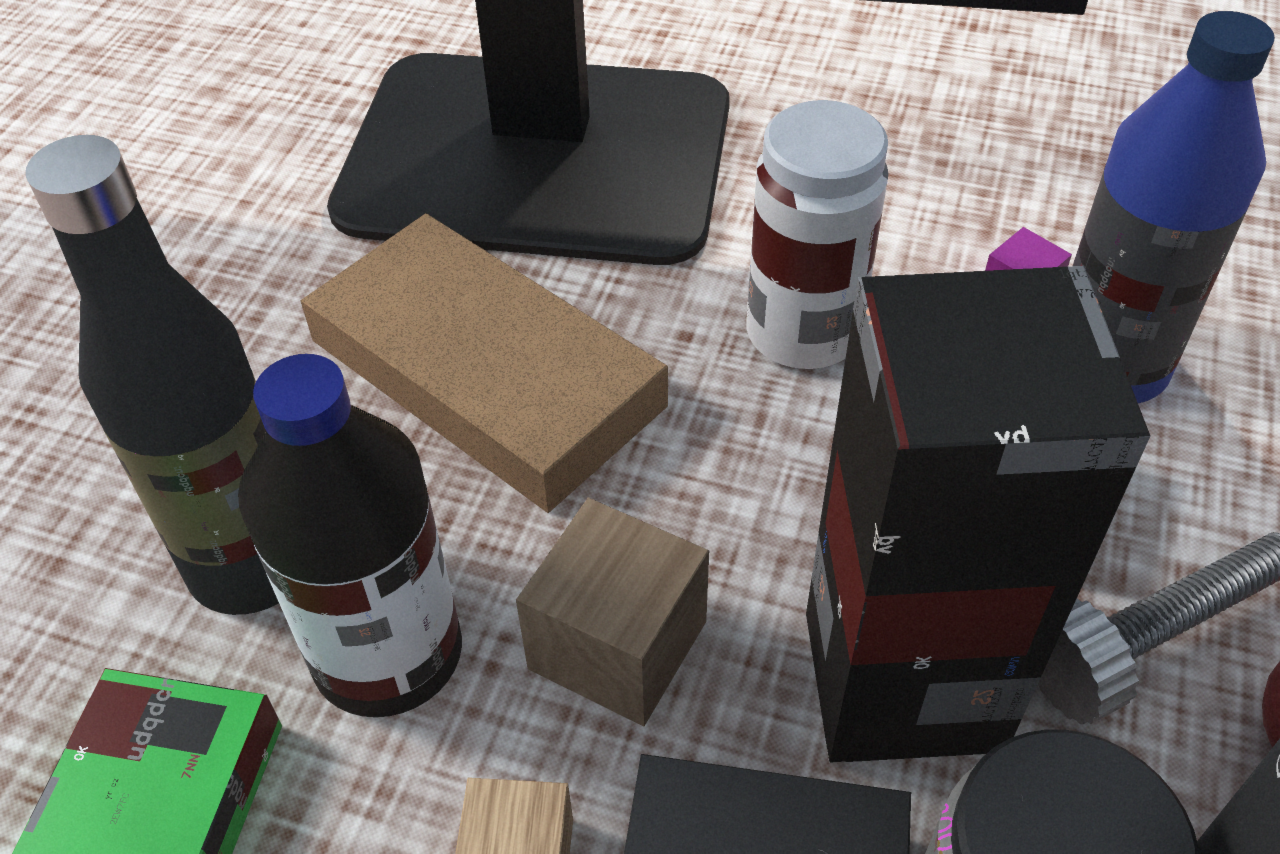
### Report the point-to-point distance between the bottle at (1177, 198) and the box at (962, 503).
23.6 cm.

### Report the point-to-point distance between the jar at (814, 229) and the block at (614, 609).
20.0 cm.

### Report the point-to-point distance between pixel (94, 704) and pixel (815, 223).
36.7 cm.

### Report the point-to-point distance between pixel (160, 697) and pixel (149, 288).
17.4 cm.

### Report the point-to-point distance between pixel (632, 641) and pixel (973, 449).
18.1 cm.

